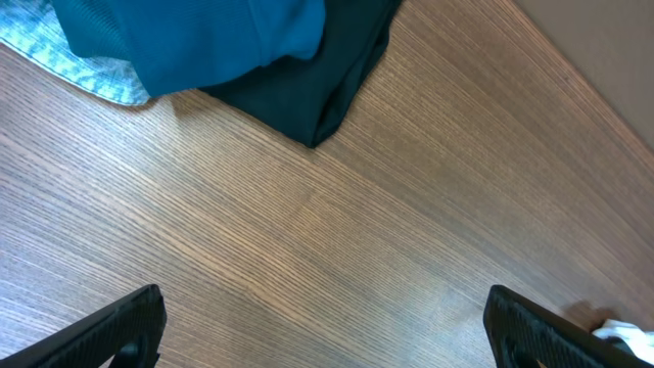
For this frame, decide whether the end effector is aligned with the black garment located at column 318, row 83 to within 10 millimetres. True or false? false
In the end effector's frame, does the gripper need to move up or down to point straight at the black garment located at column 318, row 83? up
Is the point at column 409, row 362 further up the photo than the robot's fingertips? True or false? false
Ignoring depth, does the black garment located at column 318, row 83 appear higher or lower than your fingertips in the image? higher
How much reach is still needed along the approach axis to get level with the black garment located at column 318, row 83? 169 millimetres
